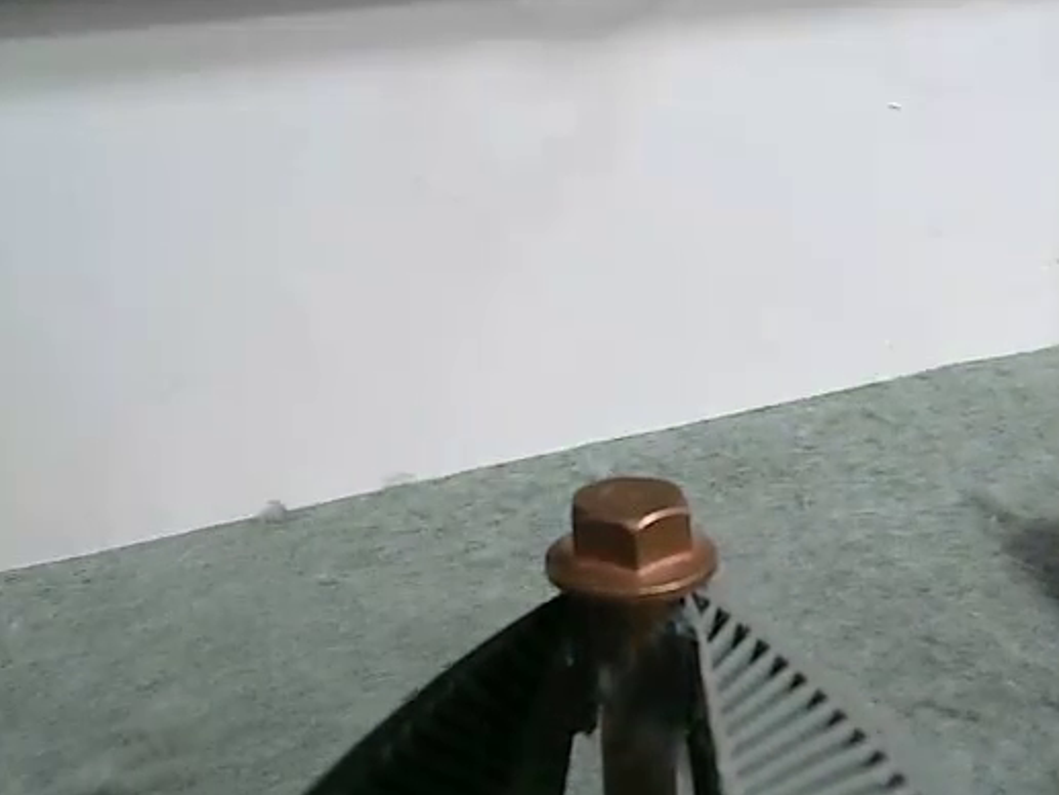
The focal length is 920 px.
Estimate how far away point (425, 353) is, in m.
0.450
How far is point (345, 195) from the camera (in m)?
0.410
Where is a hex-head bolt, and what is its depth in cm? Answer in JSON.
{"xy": [631, 548], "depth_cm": 10.9}
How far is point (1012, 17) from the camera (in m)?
0.476
